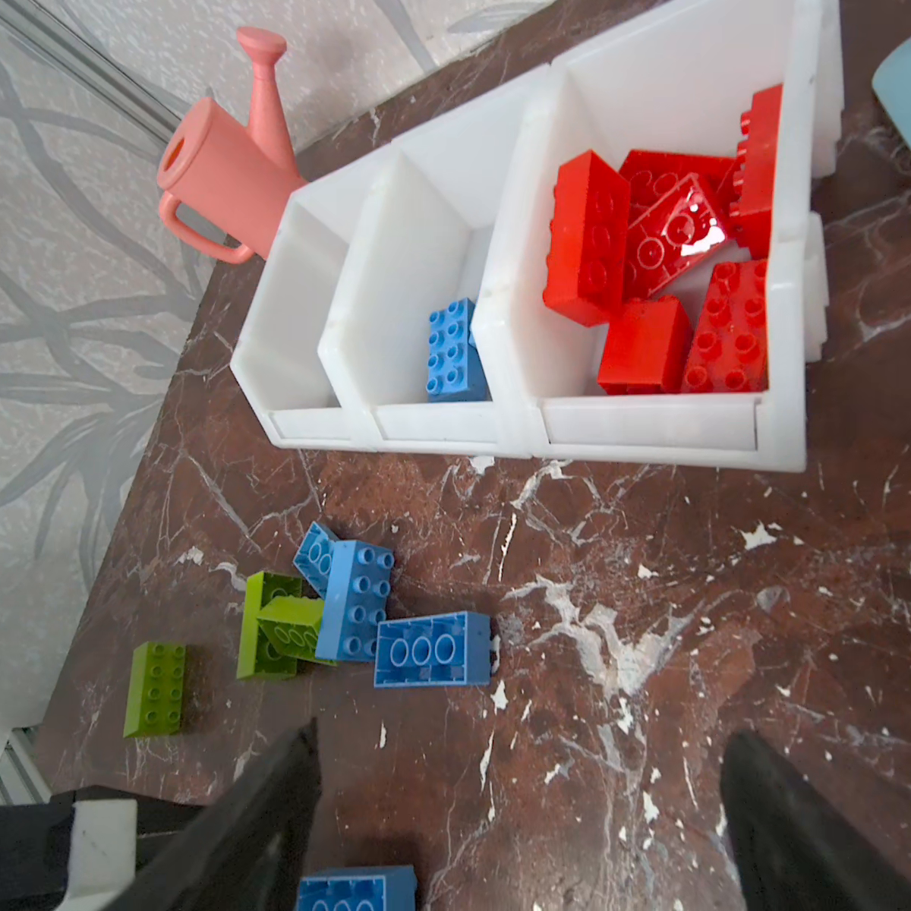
- If a horizontal line swept up the image from its bottom edge, which would it touch first, the blue lego at (356,596) or the red lego at (594,194)?
A. the blue lego
B. the red lego
- A.
- Suppose a light puff of air blows the red lego at (594,194) slightly toward the camera's left. Do the red lego at (594,194) and the blue lego at (356,596) end up closer together or further apart?
A. closer together
B. further apart
- A.
- Going by the picture, should the lime green lego at (159,659) be shifted left or right to make it less off-centre?
A. right
B. left
- A.
- If the photo were rotated 180 degrees, which side of the lime green lego at (159,659) would the blue studded plastic brick at (432,650) be on, left or right?
A. left
B. right
- A.
- Which way, left or right, would the blue studded plastic brick at (432,650) travel in the picture if someone kicked it straight at the red lego at (594,194)?
A. right
B. left
- A.
